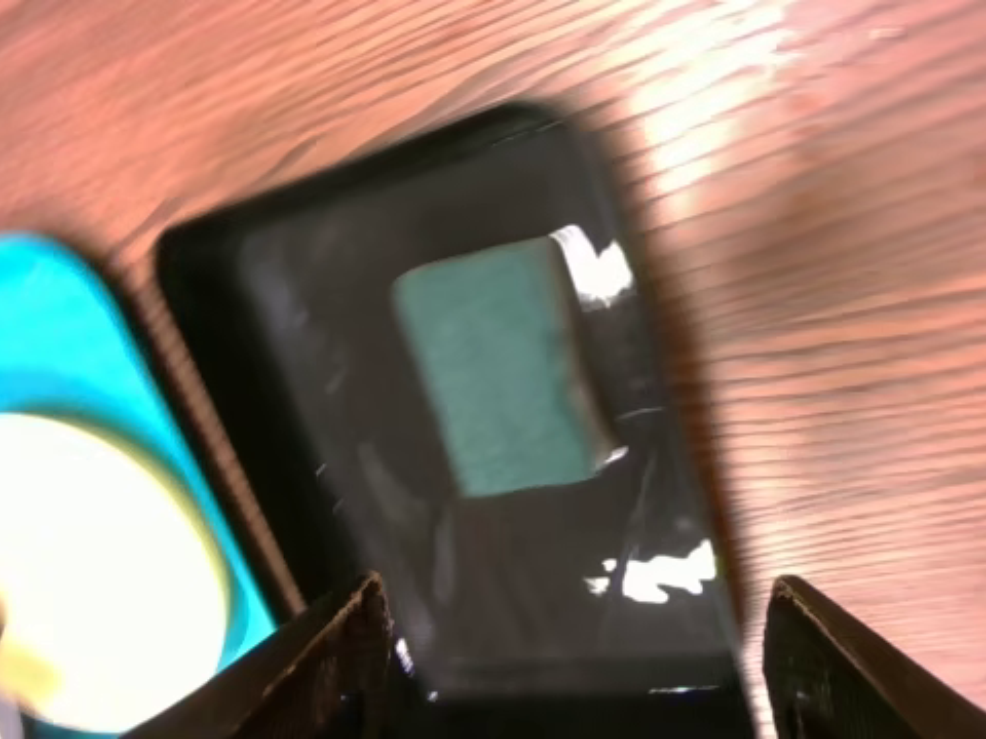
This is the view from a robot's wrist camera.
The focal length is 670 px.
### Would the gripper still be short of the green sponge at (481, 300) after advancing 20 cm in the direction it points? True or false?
false

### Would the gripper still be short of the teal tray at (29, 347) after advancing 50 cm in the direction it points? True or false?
false

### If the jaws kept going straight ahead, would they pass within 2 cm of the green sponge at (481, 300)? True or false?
false

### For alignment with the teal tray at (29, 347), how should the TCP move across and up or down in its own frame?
In the gripper frame, pointing the fingers straight at the teal tray at (29, 347) calls for a shift of 11.0 in to the left and 2.4 in down.

